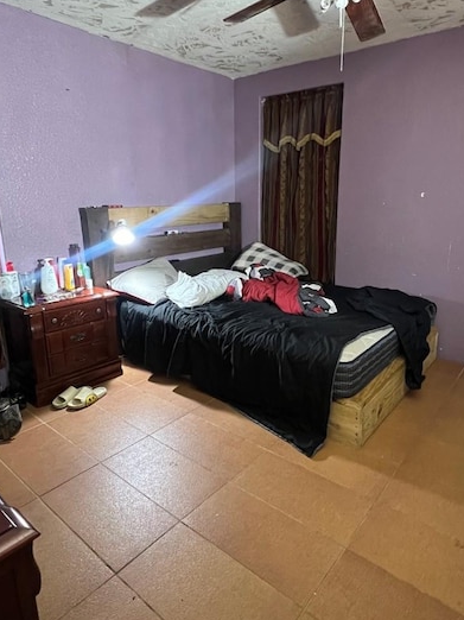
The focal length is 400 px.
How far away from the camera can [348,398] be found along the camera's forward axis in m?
2.17

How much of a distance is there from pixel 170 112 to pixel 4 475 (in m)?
3.08

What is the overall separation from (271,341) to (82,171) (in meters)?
1.98

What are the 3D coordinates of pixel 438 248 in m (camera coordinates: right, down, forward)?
(1.66, -0.50, 3.11)

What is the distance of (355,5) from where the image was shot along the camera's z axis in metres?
1.91

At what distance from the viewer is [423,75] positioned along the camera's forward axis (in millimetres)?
2953

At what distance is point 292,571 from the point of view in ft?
5.05

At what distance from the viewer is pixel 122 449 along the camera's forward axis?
2.31m

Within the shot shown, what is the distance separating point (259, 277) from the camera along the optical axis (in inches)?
136

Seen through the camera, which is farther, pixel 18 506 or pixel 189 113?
pixel 189 113

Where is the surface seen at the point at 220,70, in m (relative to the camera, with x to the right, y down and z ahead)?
(-0.10, -2.36, 3.90)

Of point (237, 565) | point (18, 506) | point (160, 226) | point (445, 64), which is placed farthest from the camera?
point (160, 226)

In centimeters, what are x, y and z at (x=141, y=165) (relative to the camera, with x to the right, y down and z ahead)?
(-77, -126, 353)

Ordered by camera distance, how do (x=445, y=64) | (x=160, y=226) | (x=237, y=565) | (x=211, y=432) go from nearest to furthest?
(x=237, y=565)
(x=211, y=432)
(x=445, y=64)
(x=160, y=226)

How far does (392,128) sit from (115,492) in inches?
127

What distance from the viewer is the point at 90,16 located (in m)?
2.72

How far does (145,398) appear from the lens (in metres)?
2.86

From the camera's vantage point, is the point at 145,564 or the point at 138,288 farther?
the point at 138,288

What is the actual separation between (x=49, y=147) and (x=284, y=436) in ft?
8.29

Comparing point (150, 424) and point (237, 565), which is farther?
point (150, 424)

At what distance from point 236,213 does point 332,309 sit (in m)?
1.94

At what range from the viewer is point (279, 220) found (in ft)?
13.2

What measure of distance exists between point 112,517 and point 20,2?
9.92ft
